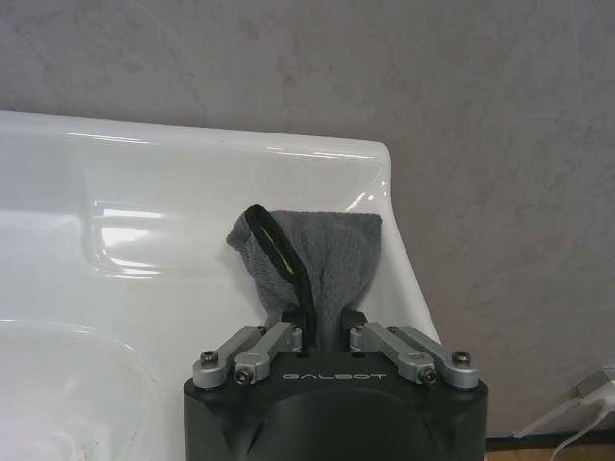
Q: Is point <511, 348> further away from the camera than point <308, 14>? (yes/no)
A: Yes
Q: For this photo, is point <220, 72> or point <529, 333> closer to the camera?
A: point <220, 72>
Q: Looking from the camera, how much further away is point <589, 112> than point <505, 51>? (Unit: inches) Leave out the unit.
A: 1.6
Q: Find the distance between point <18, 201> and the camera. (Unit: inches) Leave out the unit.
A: 10.6
